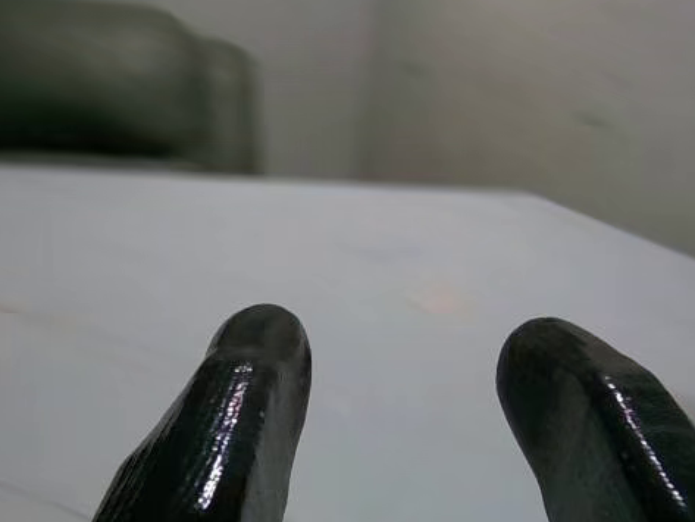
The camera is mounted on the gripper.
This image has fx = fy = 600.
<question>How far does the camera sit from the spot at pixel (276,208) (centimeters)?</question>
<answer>About 71.9 centimeters.</answer>
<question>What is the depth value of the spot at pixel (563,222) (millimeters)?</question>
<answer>About 779 millimeters.</answer>
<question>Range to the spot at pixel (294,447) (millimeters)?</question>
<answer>About 89 millimeters.</answer>
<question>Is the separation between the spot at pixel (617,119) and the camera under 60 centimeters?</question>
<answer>Nope.</answer>
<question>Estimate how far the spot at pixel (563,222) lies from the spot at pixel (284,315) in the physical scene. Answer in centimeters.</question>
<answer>About 74.7 centimeters.</answer>
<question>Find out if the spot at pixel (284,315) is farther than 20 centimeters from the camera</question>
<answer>Nope.</answer>
